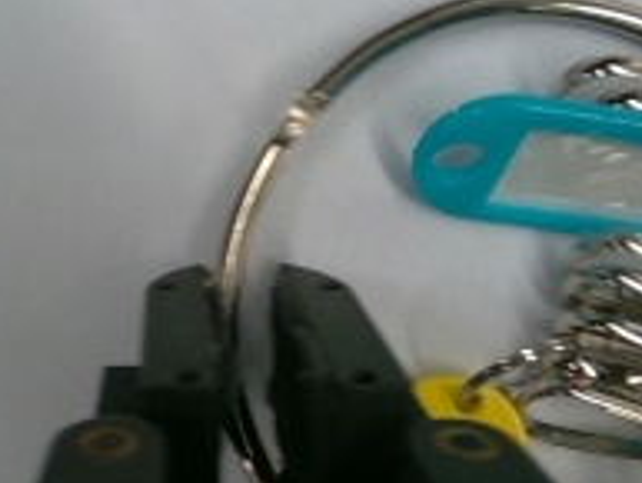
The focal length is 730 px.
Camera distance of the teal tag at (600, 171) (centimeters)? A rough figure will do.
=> 10 centimeters.
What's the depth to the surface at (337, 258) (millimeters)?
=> 112 millimeters.
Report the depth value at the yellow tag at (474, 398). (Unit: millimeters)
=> 112 millimeters.
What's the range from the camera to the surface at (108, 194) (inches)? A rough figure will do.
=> 4 inches.
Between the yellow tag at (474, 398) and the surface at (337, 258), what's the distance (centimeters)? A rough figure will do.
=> 3 centimeters.
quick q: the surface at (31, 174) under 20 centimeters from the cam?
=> Yes.
